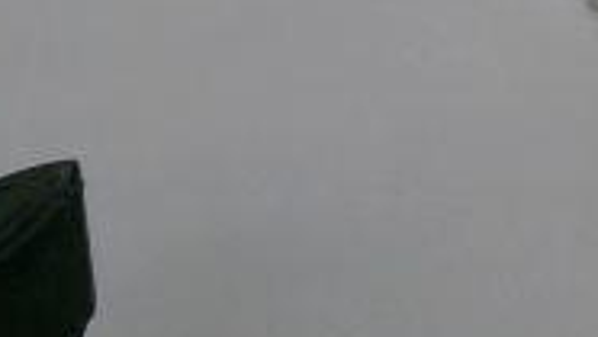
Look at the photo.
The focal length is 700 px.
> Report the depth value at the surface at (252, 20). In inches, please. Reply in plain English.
The camera is separated from the surface at (252, 20) by 12.5 inches.
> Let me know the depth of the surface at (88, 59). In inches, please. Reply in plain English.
The camera sees the surface at (88, 59) at a depth of 11.5 inches.
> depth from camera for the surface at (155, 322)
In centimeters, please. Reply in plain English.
The surface at (155, 322) appears at a camera distance of 19.9 centimeters.
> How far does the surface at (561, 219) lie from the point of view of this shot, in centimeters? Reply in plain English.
The estimated depth of the surface at (561, 219) from the camera is 23.2 centimeters.
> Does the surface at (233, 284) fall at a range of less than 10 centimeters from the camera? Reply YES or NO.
NO
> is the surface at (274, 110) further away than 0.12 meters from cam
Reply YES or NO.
YES
